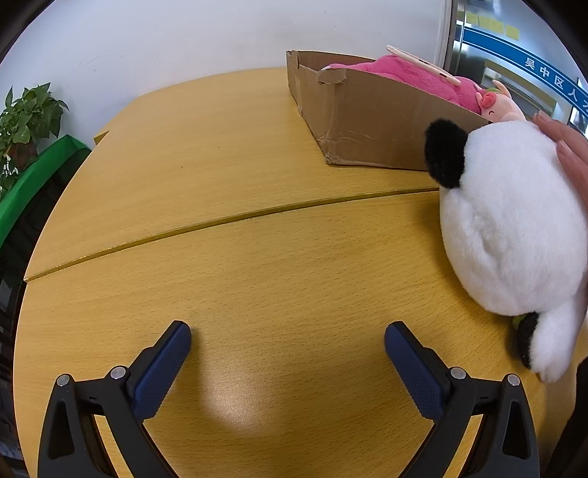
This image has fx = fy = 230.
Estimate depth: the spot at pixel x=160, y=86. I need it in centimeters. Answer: 59.9 centimeters.
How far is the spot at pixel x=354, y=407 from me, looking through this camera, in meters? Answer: 0.087 meters.
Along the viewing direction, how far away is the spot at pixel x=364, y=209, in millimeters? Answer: 175 millimeters.
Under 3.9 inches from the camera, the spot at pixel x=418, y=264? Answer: No.
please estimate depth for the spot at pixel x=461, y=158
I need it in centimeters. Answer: 9.6 centimeters.
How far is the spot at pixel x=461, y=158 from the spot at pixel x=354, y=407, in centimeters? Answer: 13.9 centimeters.
